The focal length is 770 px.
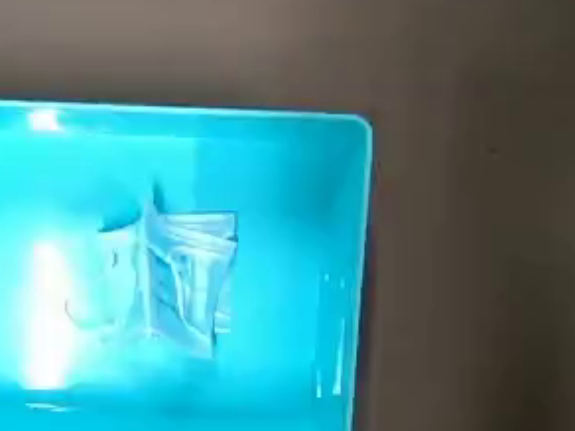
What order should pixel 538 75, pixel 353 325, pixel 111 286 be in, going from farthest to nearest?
pixel 538 75, pixel 111 286, pixel 353 325

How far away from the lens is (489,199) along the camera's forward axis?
2.048 feet

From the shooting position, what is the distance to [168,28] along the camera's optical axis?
1.936 ft

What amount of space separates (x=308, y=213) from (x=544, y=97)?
0.200 metres

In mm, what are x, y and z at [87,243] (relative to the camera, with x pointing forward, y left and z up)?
(585, 156, -21)

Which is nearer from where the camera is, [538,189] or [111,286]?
[111,286]

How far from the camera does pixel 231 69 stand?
59.7cm

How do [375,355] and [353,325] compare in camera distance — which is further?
[375,355]

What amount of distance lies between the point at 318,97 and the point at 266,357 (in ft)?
0.674

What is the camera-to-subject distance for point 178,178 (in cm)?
59.4

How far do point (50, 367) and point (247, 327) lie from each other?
0.160 meters

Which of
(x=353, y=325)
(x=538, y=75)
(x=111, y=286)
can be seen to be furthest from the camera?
(x=538, y=75)

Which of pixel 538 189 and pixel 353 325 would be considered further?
pixel 538 189

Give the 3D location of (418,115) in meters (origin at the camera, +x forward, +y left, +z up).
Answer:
(0.616, -0.098, 0.075)

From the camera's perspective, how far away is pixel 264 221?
1.978ft

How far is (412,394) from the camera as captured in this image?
0.620 meters

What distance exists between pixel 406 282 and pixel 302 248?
87 mm

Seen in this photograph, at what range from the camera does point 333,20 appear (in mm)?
606

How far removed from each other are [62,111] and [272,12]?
0.605ft

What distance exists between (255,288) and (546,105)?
0.263 m

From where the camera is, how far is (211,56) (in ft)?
1.951

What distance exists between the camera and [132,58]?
587 millimetres

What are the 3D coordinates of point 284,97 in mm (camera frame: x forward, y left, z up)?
(602, 4, 89)
